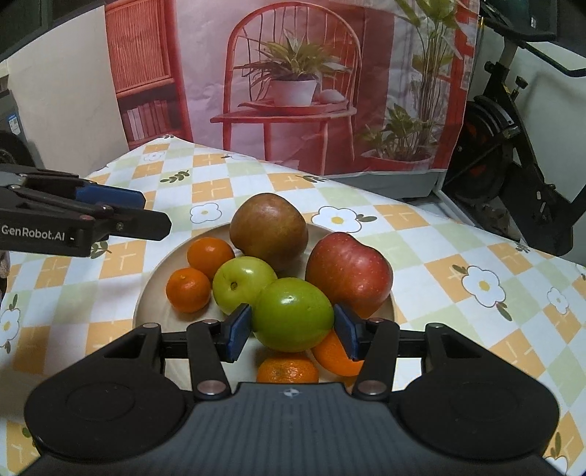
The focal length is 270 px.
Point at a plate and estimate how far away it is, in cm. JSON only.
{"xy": [156, 273], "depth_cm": 21.1}
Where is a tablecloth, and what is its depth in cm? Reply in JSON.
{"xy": [458, 253], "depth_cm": 26.6}
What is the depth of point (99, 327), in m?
0.193
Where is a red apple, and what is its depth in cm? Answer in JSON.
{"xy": [348, 273], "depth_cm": 17.0}
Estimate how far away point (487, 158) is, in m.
0.878
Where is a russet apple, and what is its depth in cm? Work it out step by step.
Location: (269, 227)
Edges: (236, 211), (304, 249)
Size in pixels = √((304 − 236)² + (249 − 211)²) = 78 px
Real size ≈ 6.4 cm
Distance = focal length × real size / size in pixels = 270 × 6.4 / 78 = 22.2 cm
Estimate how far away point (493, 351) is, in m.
0.172
